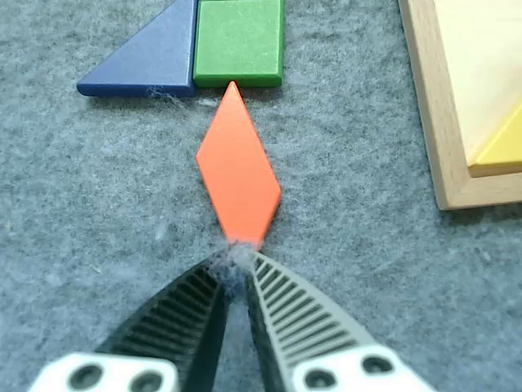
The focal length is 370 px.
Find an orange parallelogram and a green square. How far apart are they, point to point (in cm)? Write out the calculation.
Orange parallelogram: pixel (238, 175), depth: about 13.3 cm
Green square: pixel (240, 40), depth: about 14.2 cm
Difference across the image: about 5.3 cm
Depth difference = 14.2 - 13.3 = 0.9 cm
Total distance = sqrt(difference across the image^2 + depth difference^2) = sqrt(5.3^2 + 0.9^2) = 5.4 cm
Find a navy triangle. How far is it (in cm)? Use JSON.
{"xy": [152, 61], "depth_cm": 14.4}
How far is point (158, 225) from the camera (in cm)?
14.1
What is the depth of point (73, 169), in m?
0.15
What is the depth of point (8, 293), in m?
0.14
